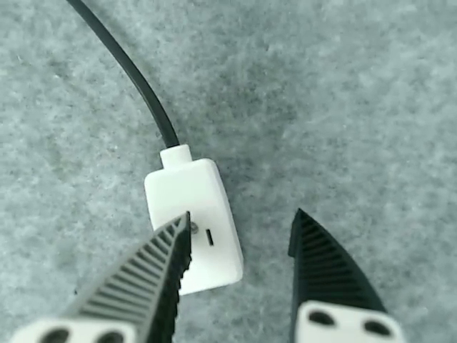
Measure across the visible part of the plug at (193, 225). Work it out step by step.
Actual size ≈ 5.8 cm
Edge pixels: (171, 147), (211, 288)
Apparent size = √((211 - 171)² + (288 - 147)²) = 147 px
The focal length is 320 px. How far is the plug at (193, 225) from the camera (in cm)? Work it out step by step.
Depth = focal length × actual size / apparent size = 320 × 5.8 / 147 = 12.6 cm
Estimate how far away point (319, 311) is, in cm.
7.7
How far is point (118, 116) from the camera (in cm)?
14.1
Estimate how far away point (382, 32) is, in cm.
13.1
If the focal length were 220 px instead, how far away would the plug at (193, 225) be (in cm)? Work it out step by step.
Depth = focal length × actual size / apparent size = 220 × 5.8 / 147 = 8.7 cm
